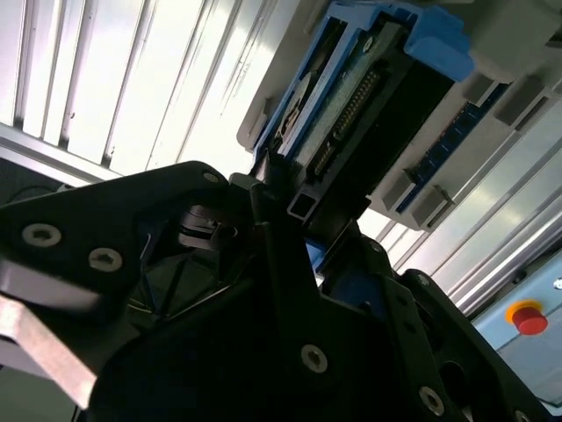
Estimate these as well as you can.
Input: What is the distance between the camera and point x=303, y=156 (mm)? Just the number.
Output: 130
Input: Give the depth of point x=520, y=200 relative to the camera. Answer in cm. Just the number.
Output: 34.2
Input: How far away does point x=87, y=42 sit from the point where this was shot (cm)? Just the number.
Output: 27.6
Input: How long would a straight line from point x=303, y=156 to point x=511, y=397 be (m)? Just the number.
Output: 0.093
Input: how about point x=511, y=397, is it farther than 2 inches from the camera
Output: yes
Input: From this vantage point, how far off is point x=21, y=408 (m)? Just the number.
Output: 1.336
